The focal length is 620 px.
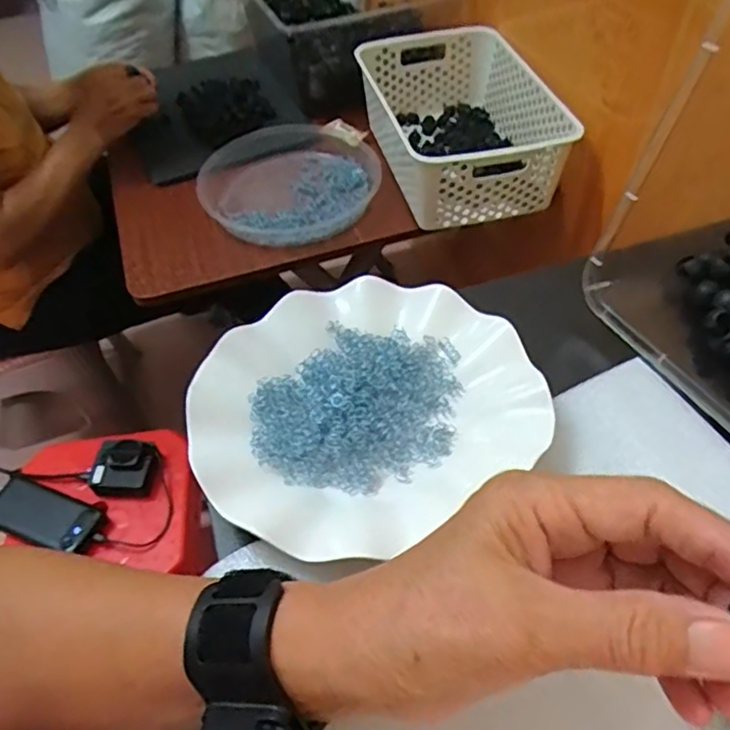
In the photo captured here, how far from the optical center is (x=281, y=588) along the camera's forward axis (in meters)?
0.228

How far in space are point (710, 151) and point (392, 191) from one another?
36.4cm

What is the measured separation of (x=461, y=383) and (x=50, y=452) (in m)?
0.769

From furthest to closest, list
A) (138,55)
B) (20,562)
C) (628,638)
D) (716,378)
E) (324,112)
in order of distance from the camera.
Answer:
1. (138,55)
2. (324,112)
3. (716,378)
4. (20,562)
5. (628,638)

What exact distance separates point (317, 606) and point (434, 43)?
0.911 meters

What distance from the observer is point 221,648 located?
0.713 feet

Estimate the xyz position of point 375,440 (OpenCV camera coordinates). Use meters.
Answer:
(0.006, 0.039, 0.325)

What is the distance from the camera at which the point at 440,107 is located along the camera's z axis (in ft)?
3.144

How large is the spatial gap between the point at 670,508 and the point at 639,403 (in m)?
0.176

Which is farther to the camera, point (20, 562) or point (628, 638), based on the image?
point (20, 562)

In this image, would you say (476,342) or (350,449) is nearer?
(350,449)

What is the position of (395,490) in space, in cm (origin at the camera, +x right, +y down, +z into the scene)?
(1.5, 6.3, 31.2)

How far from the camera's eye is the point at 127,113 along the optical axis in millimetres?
895

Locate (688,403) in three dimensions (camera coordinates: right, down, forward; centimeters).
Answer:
(17.9, 2.2, 34.5)

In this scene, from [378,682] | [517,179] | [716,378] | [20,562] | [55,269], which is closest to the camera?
[378,682]

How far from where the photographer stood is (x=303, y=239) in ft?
2.547

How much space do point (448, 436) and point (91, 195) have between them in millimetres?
694

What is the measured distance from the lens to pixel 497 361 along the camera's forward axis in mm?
351

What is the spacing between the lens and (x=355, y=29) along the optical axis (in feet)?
3.178

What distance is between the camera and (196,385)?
349mm

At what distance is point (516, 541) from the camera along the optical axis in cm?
19.4

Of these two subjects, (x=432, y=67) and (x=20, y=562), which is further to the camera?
(x=432, y=67)
